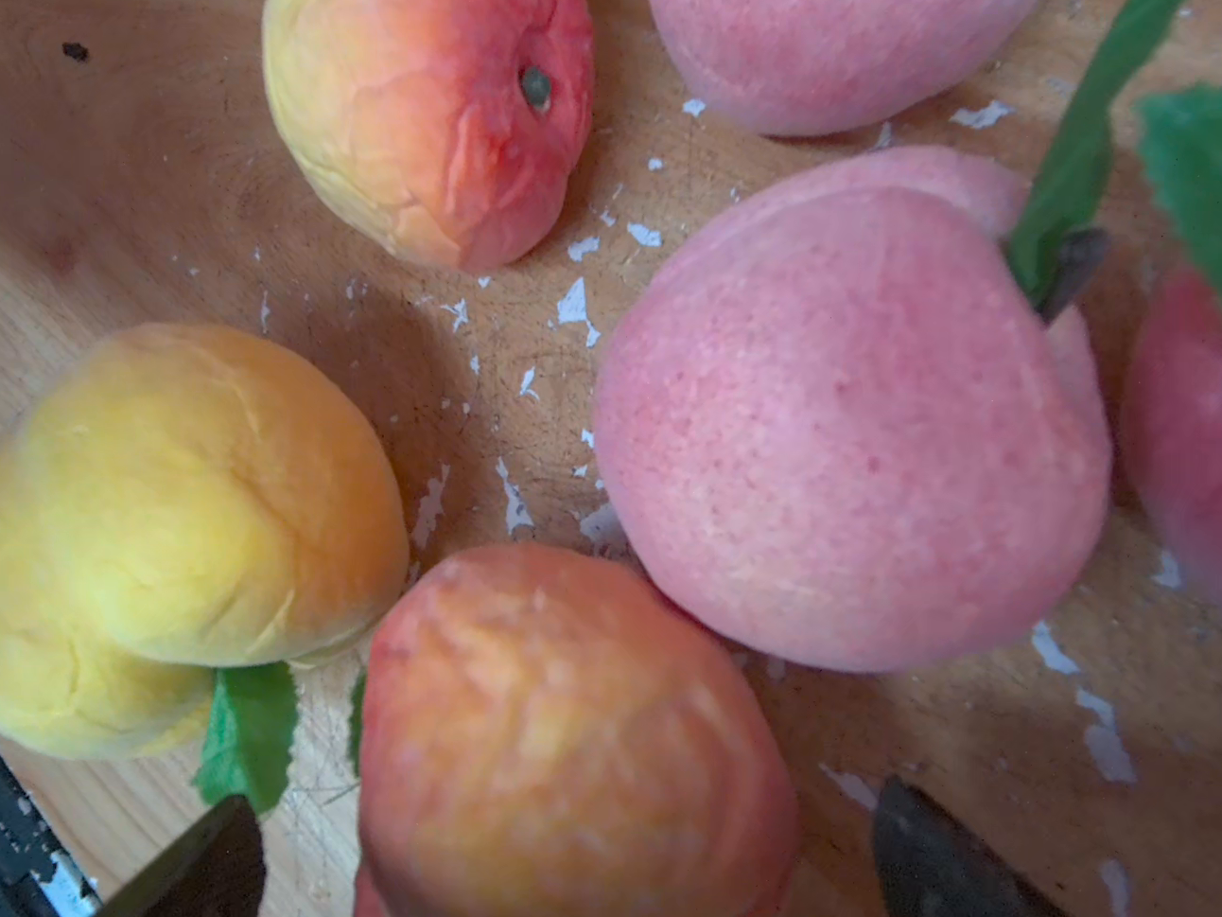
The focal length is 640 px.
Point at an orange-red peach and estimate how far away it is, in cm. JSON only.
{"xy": [580, 804], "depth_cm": 7.8}
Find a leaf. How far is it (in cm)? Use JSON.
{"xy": [252, 730], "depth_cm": 10.7}
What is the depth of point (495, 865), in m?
0.08
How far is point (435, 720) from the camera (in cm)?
8.3
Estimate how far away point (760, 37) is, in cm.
11.1
